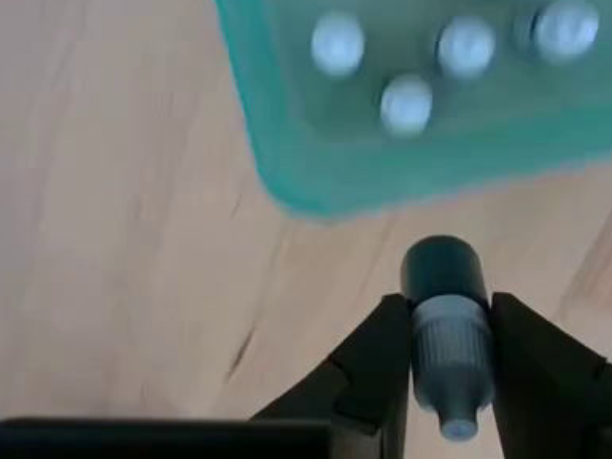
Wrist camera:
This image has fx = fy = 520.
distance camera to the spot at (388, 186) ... 22.2 cm
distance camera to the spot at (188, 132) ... 21.7 cm
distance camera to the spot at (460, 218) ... 22.7 cm
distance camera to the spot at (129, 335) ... 24.9 cm
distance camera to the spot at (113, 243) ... 23.3 cm
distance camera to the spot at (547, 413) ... 5.7 cm
